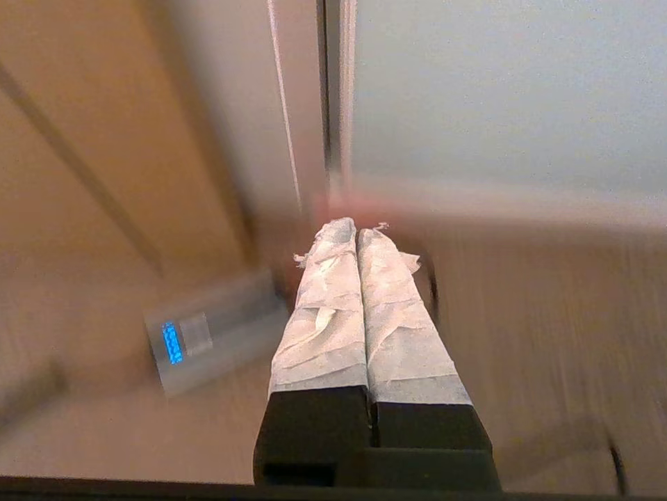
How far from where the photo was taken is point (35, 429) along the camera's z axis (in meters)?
0.653

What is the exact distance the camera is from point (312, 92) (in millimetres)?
554

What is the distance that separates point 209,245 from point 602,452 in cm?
63.4

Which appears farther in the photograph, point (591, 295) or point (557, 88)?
point (591, 295)

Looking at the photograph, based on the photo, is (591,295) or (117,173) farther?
(591,295)

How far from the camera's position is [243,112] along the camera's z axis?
568 mm

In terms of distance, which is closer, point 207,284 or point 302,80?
point 302,80

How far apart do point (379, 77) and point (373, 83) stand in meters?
0.012

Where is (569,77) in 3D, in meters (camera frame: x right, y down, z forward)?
(0.270, -0.199, 0.536)

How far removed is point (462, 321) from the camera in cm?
73.7

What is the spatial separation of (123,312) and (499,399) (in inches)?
24.19

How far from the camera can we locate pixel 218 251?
0.671 m

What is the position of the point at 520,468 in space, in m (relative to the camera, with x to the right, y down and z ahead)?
(0.261, 0.306, 0.643)

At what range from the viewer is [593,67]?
52.1cm

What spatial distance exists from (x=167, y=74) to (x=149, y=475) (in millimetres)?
547

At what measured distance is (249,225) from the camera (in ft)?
2.637

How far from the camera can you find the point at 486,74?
0.538 m

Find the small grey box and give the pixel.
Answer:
[214,334]
